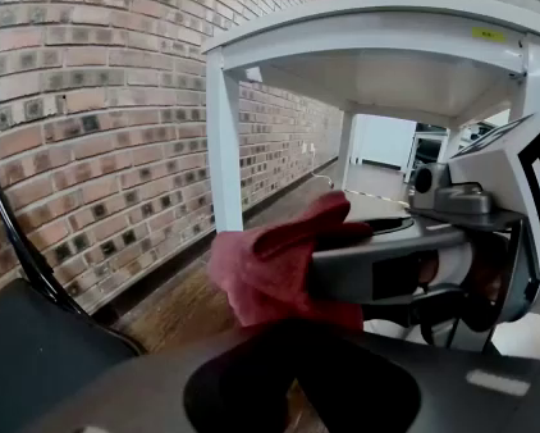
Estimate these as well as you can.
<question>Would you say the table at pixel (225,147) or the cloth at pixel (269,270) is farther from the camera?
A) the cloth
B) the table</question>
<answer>B)</answer>
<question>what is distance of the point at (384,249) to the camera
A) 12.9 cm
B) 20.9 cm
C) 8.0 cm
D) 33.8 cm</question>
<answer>C)</answer>
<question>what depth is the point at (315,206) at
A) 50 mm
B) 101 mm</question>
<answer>B)</answer>
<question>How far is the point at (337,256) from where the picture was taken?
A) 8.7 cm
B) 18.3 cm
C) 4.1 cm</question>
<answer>A)</answer>
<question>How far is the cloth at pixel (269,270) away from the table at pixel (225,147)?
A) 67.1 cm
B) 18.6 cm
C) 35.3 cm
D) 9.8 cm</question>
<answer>C)</answer>
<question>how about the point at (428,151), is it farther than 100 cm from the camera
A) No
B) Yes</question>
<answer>B)</answer>
